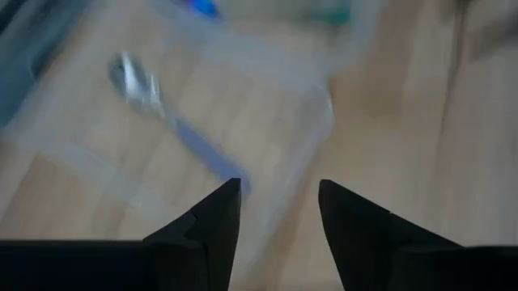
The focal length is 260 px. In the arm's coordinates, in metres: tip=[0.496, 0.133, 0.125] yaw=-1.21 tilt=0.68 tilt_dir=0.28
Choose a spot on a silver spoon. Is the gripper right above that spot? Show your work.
Silver spoon: at (135, 83)
Spot straight below the gripper: (264, 215)
Offset right in the image ≈ -0.117 m
Offset up in the image ≈ 0.115 m
Image right, in the arm's axes = (cos(yaw), sin(yaw)) = (cos(-1.21), sin(-1.21)) = (0.353, -0.936)
Image up, in the arm's axes = (-sin(yaw), cos(yaw)) = (0.936, 0.353)
Move = offset right × image right + offset up × image up = -0.117 × (0.353, -0.936) + 0.115 × (0.936, 0.353) = (0.066, 0.150) m
Target = tip + move = (0.496, 0.133) + (0.066, 0.150) = (0.562, 0.283) m
Length of the move = √(0.066² + 0.150²) = 0.164 m
Lined up (within 0.02 m)? 0.164 ≥ 0.02, so no
